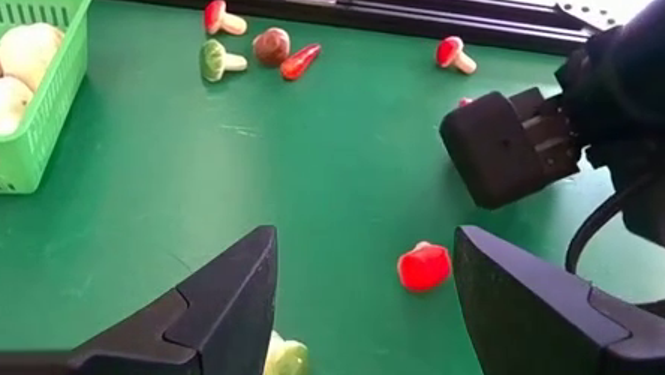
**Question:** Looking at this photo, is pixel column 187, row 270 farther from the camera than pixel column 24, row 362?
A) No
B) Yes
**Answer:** B)

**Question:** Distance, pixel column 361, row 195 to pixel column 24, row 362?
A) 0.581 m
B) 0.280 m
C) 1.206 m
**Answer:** B)

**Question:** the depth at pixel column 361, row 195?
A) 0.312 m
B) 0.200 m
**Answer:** A)

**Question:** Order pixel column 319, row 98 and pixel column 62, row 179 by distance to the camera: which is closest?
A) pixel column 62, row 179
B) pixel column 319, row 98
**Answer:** A)

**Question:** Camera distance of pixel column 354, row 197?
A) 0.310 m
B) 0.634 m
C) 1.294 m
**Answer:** A)

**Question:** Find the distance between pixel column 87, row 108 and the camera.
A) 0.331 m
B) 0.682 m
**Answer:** A)

